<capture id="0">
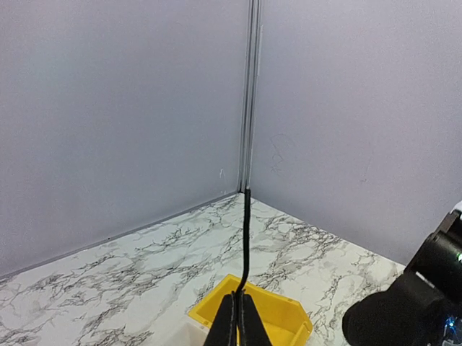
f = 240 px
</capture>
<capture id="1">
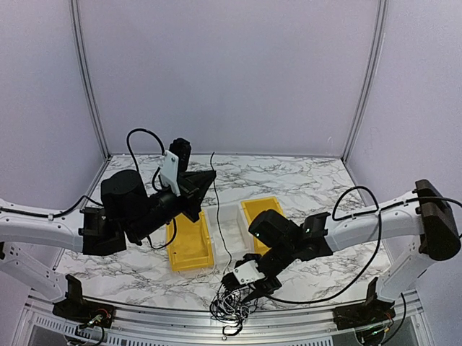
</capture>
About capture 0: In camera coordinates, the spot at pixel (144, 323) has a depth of 38 cm.
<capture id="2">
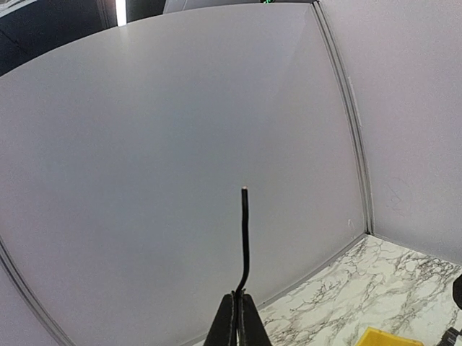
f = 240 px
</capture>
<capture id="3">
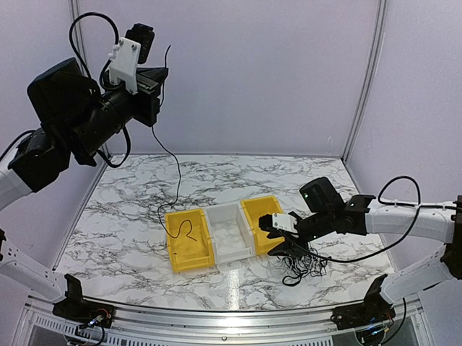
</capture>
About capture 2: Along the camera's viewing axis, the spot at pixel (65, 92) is 48 cm out.
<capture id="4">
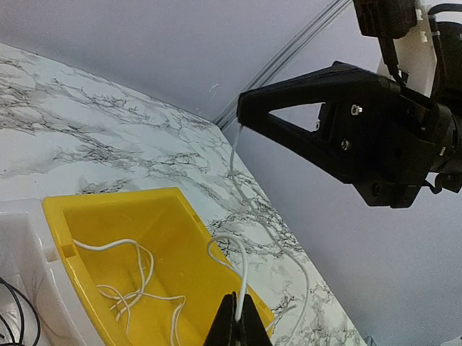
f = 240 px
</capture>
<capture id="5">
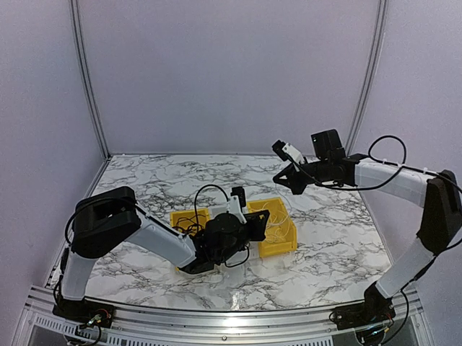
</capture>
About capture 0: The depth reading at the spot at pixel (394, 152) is 56 cm.
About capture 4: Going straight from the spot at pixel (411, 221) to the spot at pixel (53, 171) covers 62 cm.
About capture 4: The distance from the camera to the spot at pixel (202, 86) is 60 cm.
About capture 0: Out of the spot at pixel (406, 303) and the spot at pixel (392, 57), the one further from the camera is the spot at pixel (392, 57).
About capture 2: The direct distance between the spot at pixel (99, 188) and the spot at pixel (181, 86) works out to 33 cm.
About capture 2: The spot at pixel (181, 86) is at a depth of 59 cm.
